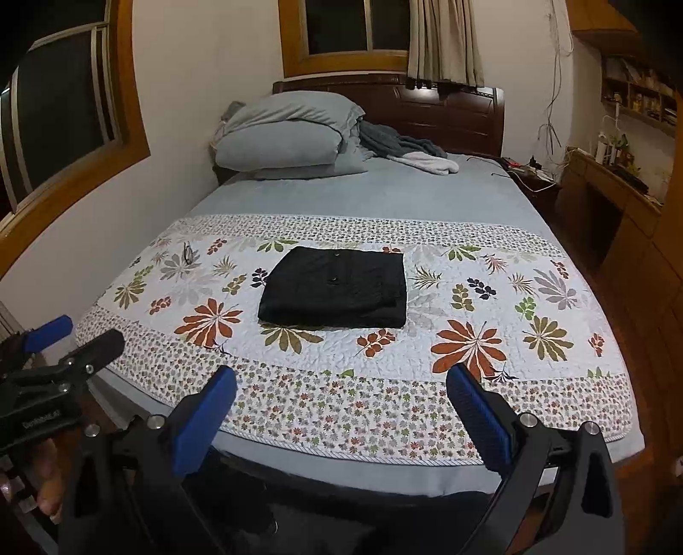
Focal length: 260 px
Prompt: What's the z-distance of the spot at pixel (515, 227) from the camera?
Response: 33.4 inches

Prompt: Judging from the image, how far is the spot at pixel (252, 248) from the spot at pixel (390, 438)?
Response: 28.0 inches

Prompt: Find the depth of the spot at pixel (390, 438).
Response: 15.1 inches

Prompt: Which one is closer up, the spot at pixel (152, 207) or the spot at pixel (246, 427)?
Response: the spot at pixel (246, 427)

Prompt: For this image, determine the depth of the spot at pixel (252, 248).
Response: 33.1 inches

